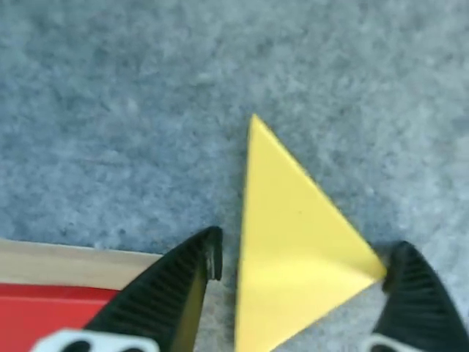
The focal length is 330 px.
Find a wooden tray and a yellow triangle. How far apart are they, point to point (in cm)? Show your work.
Wooden tray: pixel (66, 257), depth ≈ 11.4 cm
Yellow triangle: pixel (290, 220), depth ≈ 10.6 cm
Gap in the image plane ≈ 7.7 cm
Depth gap = 11.4 - 10.6 = 0.8 cm
Distance = √(gap in the image plane² + depth gap²) = √(7.7² + 0.8²) = 7.7 cm
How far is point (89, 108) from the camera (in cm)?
10.5
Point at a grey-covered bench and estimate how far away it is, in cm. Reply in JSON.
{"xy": [109, 88], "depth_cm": 10.2}
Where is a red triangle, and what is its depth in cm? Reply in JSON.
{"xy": [36, 312], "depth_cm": 11.9}
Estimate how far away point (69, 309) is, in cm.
11.8
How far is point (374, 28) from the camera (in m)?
0.09
